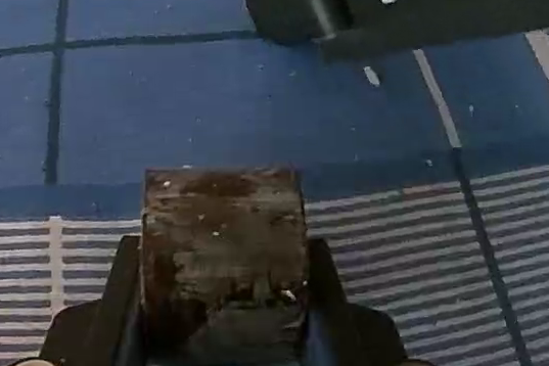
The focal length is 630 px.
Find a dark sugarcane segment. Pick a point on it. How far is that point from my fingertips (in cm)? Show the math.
Where the fingertips would meet: pixel (218, 256), depth ≈ 13.1 cm
Dark sugarcane segment: pixel (226, 235), depth ≈ 10.3 cm
Forward = object depth - fingertip depth = 10.3 - 13.1 = -2.8 cm
Right of the fingertips ≈ 0.1 cm
Down from the fingertips ≈ -1.1 cm
Total distance = √(forward² + right² + down²) = √((-2.8)² + 0.1² + (-1.1)²) = 3.0 cm
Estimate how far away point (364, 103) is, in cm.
15.2
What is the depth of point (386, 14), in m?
0.083
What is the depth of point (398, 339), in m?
0.086
